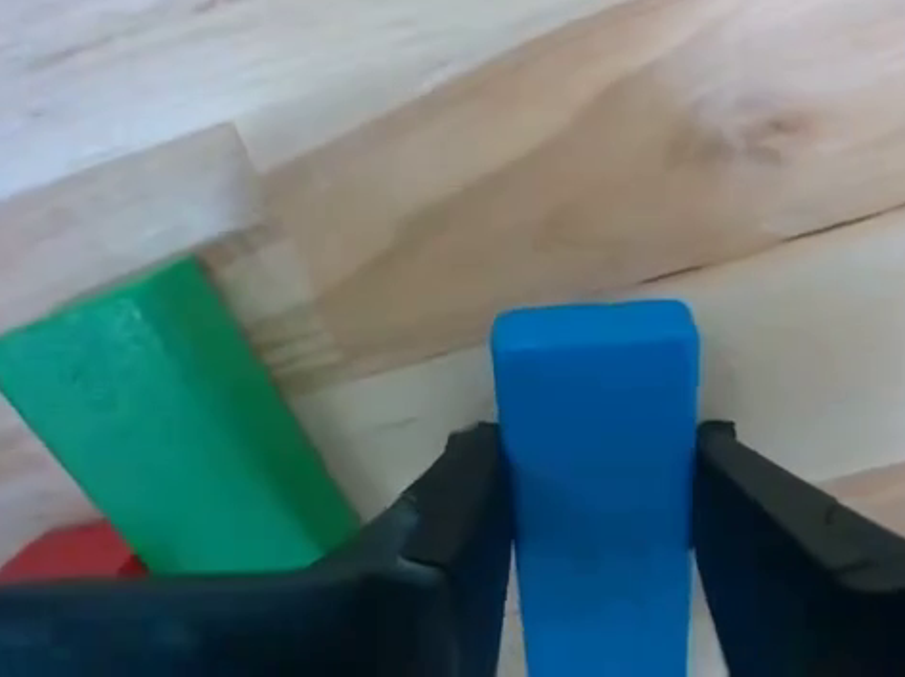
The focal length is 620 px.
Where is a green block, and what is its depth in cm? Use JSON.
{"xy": [132, 379], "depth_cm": 8.7}
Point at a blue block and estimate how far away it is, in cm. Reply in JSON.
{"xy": [592, 360], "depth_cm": 8.5}
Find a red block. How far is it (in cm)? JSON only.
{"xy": [73, 551], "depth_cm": 10.7}
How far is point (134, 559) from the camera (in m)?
0.102
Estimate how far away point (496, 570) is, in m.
0.082
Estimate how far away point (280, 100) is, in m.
0.086
